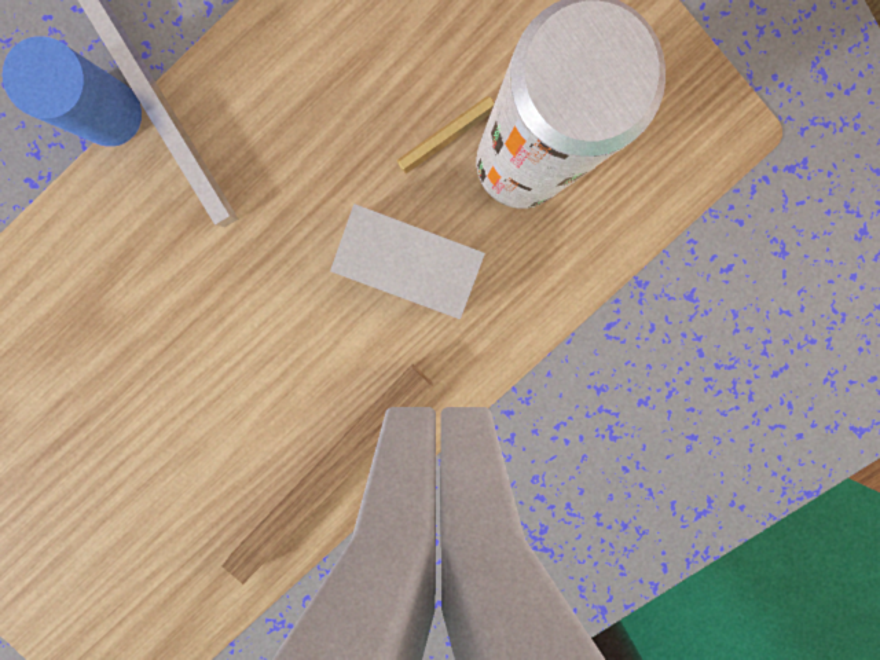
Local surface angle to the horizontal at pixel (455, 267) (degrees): 0
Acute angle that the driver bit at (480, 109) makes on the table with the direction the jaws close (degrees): 35
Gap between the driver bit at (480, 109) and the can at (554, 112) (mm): 6
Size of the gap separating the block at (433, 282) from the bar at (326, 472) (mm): 36
